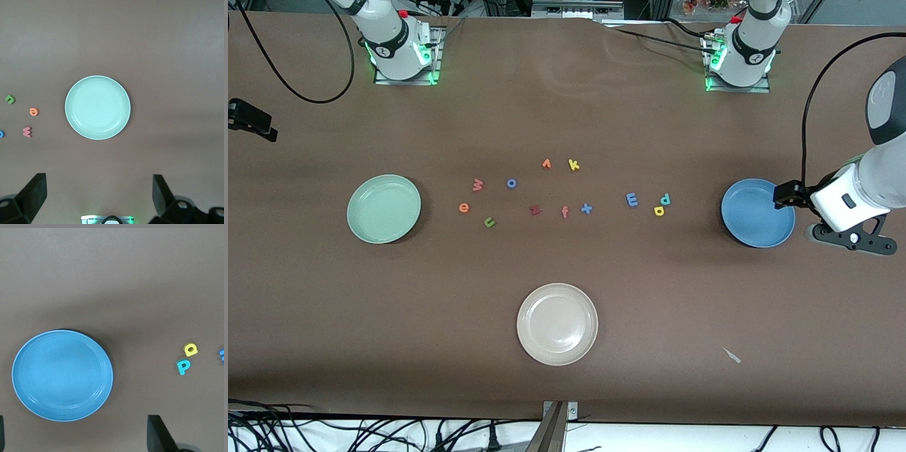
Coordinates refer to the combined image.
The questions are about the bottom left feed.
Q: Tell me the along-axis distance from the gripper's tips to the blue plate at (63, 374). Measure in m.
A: Roughly 0.326 metres.
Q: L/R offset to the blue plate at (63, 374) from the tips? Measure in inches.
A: Left by 1.9 inches.
